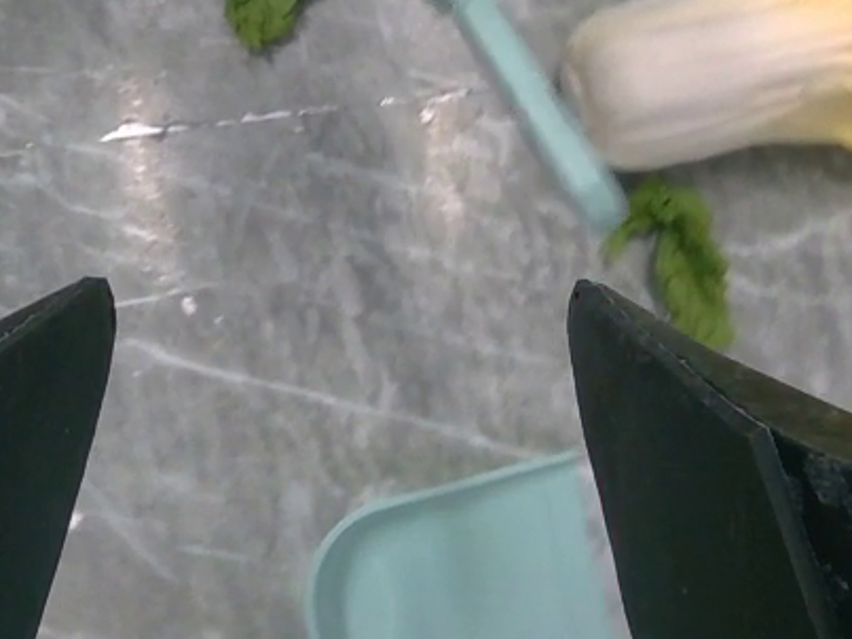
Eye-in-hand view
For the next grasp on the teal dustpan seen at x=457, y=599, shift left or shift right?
right

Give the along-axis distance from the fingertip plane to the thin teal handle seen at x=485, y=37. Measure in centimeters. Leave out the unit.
7.8

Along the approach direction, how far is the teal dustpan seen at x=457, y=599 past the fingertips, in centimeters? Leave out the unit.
1.7

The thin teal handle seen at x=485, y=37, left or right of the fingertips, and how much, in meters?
0.033 to the right

